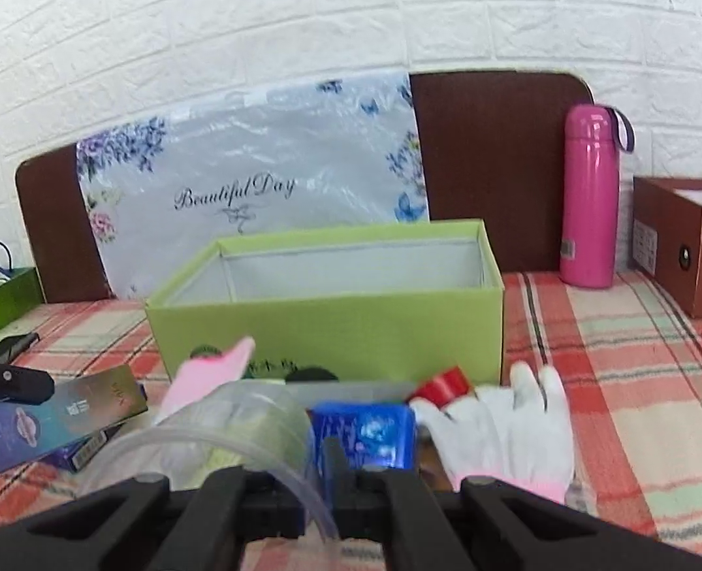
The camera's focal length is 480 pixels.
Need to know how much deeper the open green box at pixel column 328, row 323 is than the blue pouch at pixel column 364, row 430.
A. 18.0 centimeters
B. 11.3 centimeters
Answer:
B.
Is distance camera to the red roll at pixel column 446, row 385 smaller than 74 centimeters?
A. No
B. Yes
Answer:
B.
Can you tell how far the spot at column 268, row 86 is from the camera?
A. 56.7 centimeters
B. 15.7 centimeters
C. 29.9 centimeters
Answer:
A.
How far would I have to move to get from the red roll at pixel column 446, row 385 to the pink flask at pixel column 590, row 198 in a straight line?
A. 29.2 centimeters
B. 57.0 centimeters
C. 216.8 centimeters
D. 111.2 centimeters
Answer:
A.
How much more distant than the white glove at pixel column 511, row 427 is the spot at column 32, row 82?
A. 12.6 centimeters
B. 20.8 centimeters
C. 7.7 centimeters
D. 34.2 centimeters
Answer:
D.
